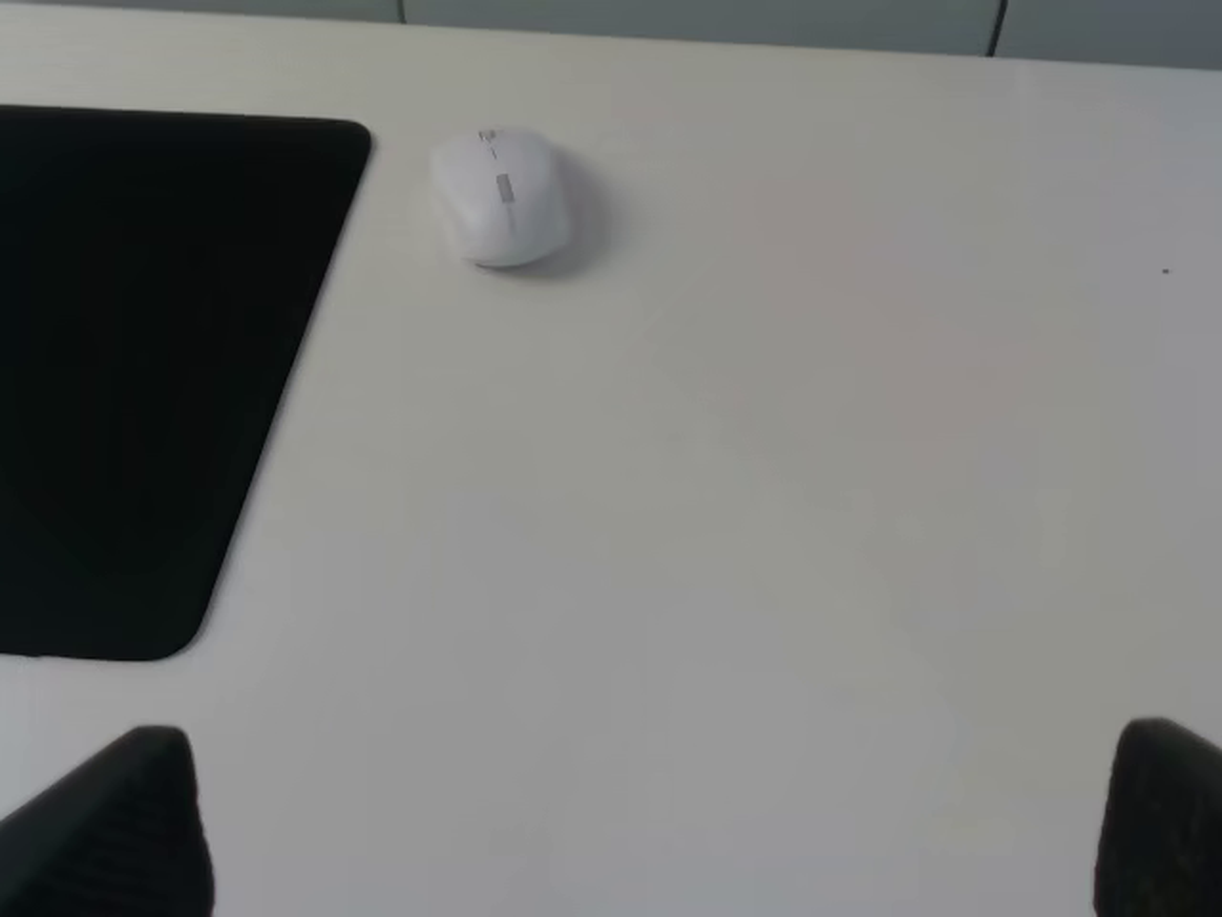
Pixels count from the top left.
open gripper how much for the mouse? [centimetres] No need to be exact. -> 6
Give me the depth of the mouse. [centimetres] No need to be exact. -> 53
